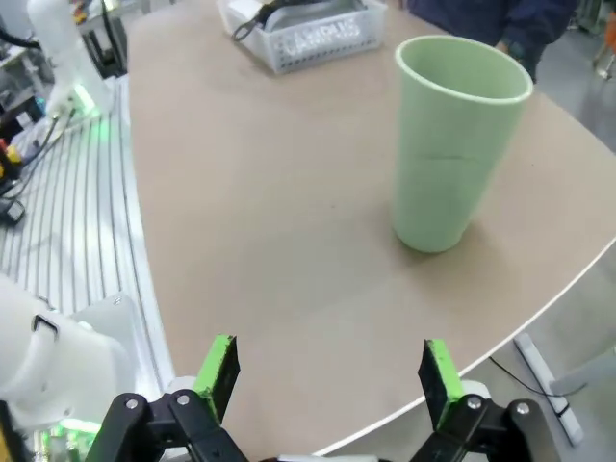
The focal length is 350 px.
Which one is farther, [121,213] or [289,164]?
[121,213]

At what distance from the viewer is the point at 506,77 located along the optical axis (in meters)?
0.189

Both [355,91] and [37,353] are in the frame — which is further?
[355,91]

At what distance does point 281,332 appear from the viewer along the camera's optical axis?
0.853 feet

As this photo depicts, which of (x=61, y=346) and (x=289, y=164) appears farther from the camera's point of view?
(x=289, y=164)

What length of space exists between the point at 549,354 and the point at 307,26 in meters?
1.250

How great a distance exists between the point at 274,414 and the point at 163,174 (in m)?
0.293

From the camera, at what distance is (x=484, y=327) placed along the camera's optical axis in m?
0.243

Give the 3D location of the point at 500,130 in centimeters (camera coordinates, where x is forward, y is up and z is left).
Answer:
(16.5, 5.9, -10.6)

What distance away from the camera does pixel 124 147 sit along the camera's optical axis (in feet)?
2.174

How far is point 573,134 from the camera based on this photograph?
1.218 feet

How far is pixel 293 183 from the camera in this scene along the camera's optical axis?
1.145ft

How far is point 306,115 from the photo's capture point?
0.417 meters

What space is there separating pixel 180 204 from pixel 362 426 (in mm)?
275

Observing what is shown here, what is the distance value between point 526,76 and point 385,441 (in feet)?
3.295

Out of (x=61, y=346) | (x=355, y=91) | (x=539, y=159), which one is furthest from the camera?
(x=355, y=91)

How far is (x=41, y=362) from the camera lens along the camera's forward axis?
0.225 metres

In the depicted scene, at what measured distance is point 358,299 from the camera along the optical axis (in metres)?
0.270

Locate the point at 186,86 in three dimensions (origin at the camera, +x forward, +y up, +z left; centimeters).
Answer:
(50.3, 24.7, 19.9)

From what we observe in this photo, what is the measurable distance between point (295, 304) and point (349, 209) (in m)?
0.106

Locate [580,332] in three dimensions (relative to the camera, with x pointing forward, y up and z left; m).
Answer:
(1.004, -0.361, -1.043)

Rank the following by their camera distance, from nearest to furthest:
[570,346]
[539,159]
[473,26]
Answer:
[539,159], [473,26], [570,346]

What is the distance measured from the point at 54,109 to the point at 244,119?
688mm
